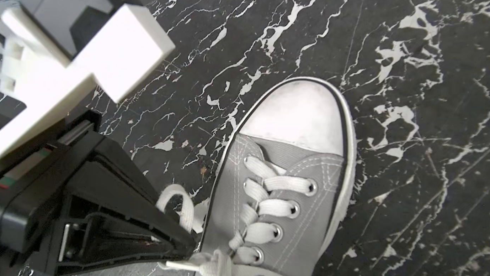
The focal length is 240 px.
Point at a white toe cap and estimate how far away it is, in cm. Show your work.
Position in the image: (297, 117)
Opposite edges: (291, 144), (307, 79)
Apparent size = √((307 - 291)² + (144 - 79)²) = 67 px
Physical size ≈ 4.7 cm
Depth = focal length · physical size / apparent size = 240 · 4.7 / 67 = 16.8 cm
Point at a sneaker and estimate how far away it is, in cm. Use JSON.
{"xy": [283, 185], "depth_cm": 14.3}
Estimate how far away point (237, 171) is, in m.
0.168
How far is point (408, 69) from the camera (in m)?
0.189
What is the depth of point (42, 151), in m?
0.114
